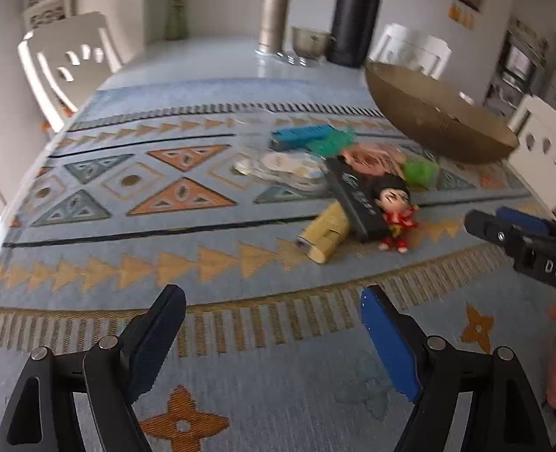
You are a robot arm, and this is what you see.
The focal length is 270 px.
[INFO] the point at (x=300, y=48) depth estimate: 56.4 centimeters
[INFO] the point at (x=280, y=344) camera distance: 13.3 centimeters
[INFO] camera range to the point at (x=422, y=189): 24.6 centimeters
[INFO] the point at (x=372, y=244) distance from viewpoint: 18.9 centimeters
